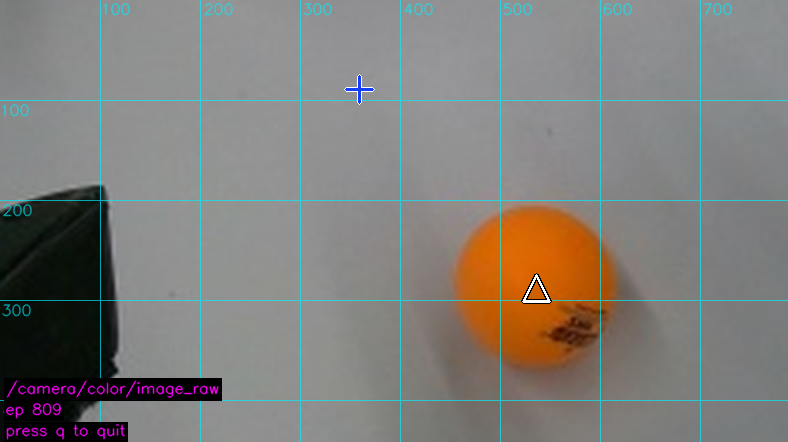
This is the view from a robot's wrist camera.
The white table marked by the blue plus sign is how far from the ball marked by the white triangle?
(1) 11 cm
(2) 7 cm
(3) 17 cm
1
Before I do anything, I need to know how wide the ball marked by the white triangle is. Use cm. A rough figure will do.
4 cm
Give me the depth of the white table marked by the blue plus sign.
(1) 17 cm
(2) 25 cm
2
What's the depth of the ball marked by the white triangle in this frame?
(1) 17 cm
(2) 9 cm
1
